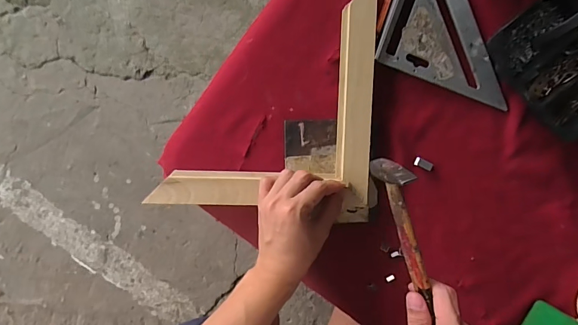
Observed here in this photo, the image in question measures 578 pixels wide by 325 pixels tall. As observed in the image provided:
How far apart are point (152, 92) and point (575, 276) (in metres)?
1.135

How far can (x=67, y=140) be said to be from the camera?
3.840 feet

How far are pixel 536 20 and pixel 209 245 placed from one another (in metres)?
1.039

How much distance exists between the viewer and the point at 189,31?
46.52 inches

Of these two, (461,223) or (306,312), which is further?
(306,312)

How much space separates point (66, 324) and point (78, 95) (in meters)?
0.745

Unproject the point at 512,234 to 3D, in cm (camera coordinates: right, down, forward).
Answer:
(29.3, 9.5, 48.5)

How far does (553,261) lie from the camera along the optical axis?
485 millimetres

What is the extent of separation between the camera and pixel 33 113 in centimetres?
116.4

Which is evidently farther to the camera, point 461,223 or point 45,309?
point 45,309

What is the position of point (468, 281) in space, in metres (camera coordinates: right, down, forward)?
(0.235, 0.156, 0.483)

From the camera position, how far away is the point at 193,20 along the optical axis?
1170 mm

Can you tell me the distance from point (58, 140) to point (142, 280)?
0.510 m

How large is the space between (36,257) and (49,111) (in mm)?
477

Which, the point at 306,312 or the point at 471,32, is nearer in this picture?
the point at 471,32

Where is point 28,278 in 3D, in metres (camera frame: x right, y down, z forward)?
(-0.847, 0.378, 1.226)

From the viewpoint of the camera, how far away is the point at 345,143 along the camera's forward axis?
44.9cm

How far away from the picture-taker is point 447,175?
476 mm

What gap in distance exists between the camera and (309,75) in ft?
1.511

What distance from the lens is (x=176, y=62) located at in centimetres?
118.8

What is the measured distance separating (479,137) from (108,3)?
1.151 meters
